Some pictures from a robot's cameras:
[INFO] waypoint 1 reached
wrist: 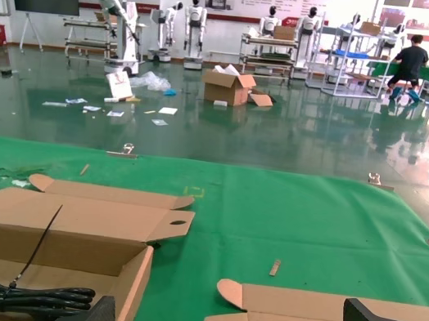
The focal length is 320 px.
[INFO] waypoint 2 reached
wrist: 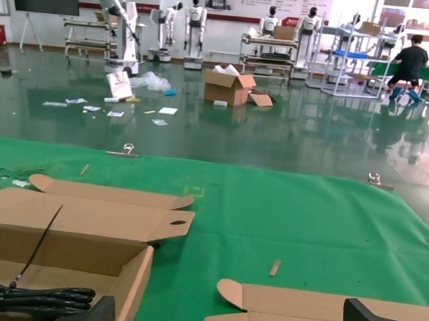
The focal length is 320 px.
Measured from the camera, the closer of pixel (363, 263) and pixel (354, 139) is pixel (363, 263).
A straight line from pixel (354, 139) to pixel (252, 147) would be 49 inches long.
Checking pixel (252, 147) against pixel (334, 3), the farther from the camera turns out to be pixel (334, 3).
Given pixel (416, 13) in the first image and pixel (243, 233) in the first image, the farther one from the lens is pixel (416, 13) in the first image.
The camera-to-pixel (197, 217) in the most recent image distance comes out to 21 inches.
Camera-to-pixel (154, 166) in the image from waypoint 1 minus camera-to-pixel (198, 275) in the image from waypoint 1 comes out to 11 inches.
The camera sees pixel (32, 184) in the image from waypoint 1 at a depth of 22 inches.
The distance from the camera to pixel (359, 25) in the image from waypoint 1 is 188 inches.
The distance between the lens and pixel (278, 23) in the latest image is 208 inches.
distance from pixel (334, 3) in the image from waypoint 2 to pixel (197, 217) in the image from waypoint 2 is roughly 214 inches
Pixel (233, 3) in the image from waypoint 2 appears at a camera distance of 209 inches.
